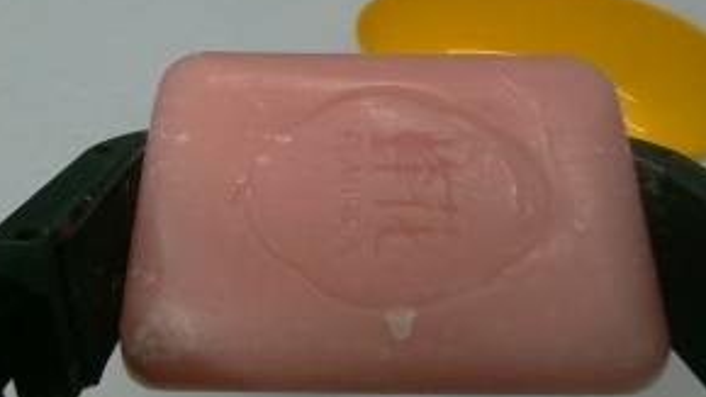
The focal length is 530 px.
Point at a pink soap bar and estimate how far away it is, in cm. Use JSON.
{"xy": [393, 244], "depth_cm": 7.2}
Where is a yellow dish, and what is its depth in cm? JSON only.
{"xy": [690, 93], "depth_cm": 17.5}
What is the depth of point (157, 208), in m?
0.076
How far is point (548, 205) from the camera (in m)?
0.075
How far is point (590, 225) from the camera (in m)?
0.074
